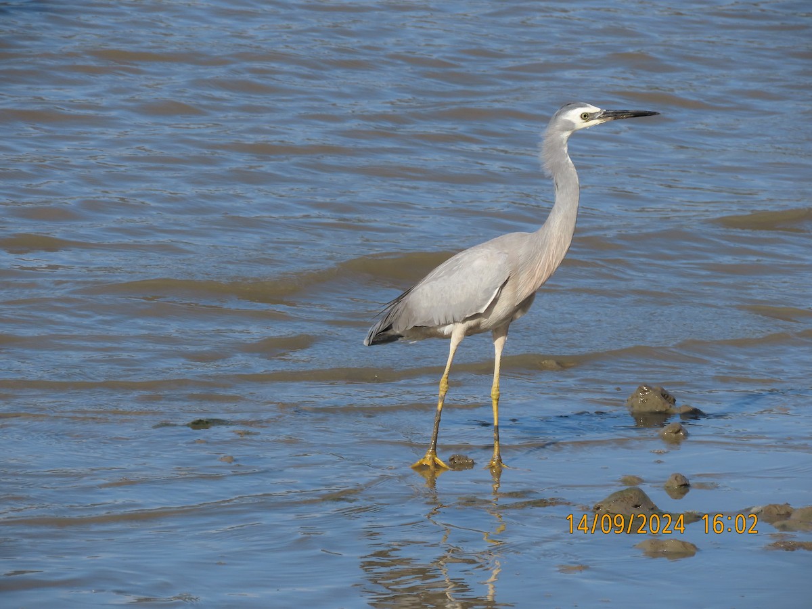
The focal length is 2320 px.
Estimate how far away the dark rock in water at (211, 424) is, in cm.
1435.9
